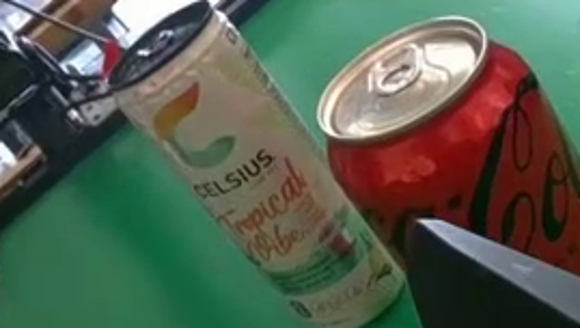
Prompt: Does the white can at 255,175 lie farther from the camera than the point at 57,203? Return JSON.
Response: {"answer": false}

Prompt: The point at 233,143 — depth, in m? Return JSON.
Response: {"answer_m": 0.280}

Prompt: The point at 74,270 from the white can at 255,175, distance, in m? Return JSON.
Response: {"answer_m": 0.320}

